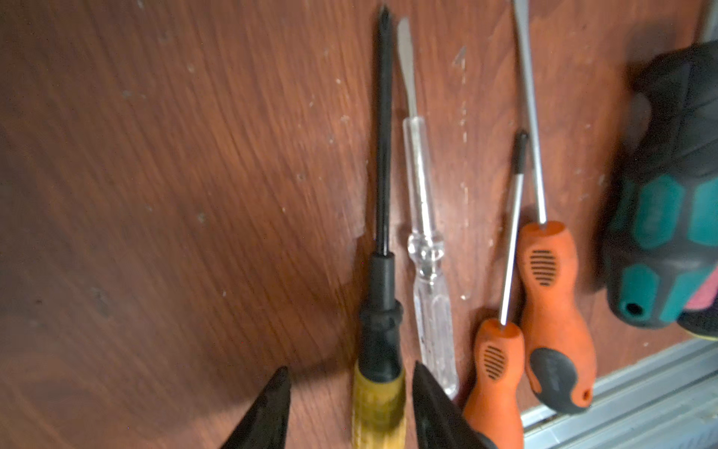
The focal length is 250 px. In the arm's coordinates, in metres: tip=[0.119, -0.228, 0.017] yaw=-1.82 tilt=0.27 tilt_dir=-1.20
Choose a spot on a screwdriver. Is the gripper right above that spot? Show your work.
Screwdriver: pixel (557, 337)
Where the gripper would land: (351, 374)
Offset right in the image: about 0.080 m
Offset up in the image: about 0.008 m
Image right, in the arm's axes = (cos(yaw), sin(yaw)) = (cos(-1.82), sin(-1.82)) = (-0.247, -0.969)
Image up, in the arm's axes = (-sin(yaw), cos(yaw)) = (0.969, -0.247)
Move = offset right * image right + offset up * image up = 0.080 * (-0.247, -0.969) + 0.008 * (0.969, -0.247) = (-0.012, -0.079) m
Goal = tip + move = (0.119, -0.228) + (-0.012, -0.079) = (0.107, -0.307) m
Length of the move = sqrt((-0.012)^2 + (-0.079)^2) = 0.080 m
Lined up (within 0.02 m)? 0.080 >= 0.02, so no
